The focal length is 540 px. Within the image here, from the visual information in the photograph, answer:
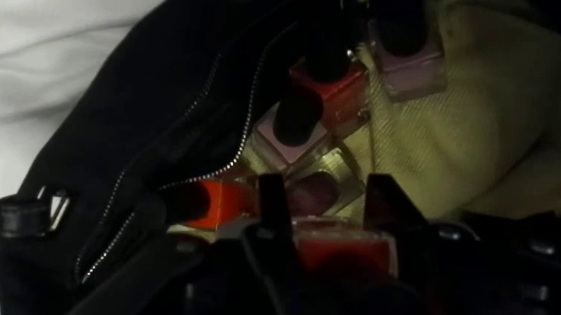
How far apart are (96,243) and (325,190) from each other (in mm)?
105

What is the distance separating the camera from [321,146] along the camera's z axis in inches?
9.48

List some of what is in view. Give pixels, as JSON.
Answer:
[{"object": "red glass bottle", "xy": [344, 250]}]

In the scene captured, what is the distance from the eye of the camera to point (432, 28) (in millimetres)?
213

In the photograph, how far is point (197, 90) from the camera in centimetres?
21.0

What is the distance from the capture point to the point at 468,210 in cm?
27.7

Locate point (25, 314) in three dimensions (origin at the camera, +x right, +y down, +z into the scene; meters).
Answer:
(-0.096, 0.060, 0.200)

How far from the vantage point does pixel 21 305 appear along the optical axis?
19.9 centimetres

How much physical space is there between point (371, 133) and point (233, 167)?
0.066m

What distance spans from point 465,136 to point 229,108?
0.108m

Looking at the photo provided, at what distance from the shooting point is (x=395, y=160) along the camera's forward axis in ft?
0.842

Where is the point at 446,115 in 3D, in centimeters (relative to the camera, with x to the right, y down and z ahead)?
(7.3, -1.9, 24.8)

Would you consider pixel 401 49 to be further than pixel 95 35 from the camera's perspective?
No

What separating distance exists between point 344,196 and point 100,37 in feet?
0.477

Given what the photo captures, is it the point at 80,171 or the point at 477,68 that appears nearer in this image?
the point at 80,171

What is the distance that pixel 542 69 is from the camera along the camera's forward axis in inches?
9.39

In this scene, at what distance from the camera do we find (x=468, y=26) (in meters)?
0.236

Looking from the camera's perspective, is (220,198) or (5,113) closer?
(220,198)
